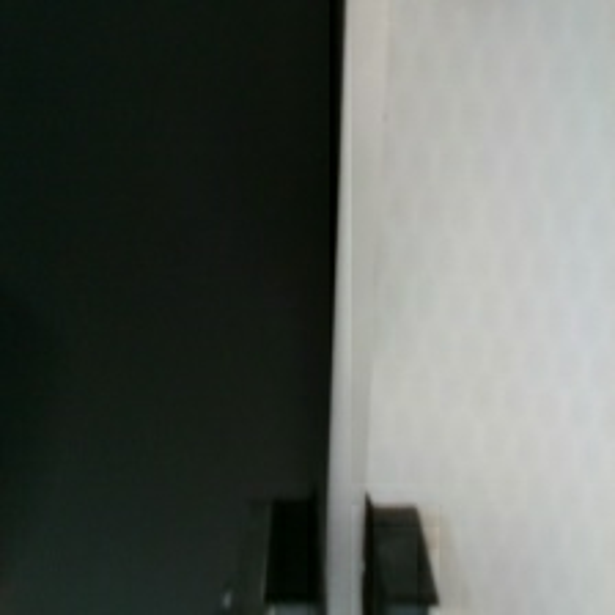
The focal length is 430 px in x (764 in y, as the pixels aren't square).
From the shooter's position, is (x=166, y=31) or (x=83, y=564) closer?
(x=166, y=31)

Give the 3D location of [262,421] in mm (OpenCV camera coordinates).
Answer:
(-13, 17, 110)

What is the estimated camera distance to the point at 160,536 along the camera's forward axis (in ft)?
0.386

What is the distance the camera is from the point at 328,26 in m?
0.097

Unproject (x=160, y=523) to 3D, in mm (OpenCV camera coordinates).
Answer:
(-41, 33, 117)

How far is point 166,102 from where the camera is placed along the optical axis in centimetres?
10.3

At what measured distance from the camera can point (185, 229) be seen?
0.107m

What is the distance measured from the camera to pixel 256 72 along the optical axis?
0.328 feet

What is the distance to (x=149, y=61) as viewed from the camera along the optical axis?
0.336 ft

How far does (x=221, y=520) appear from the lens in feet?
0.376

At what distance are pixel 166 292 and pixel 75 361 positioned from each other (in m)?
0.028

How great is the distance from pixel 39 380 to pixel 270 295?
0.064 meters

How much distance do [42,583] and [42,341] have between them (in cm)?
4.1

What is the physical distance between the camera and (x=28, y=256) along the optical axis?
111 mm

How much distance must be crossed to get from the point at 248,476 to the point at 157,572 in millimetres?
31

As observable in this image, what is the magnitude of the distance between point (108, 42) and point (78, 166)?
1.9cm

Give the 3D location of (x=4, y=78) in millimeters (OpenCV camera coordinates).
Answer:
(-75, -31, 106)

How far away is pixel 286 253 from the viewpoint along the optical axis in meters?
0.105
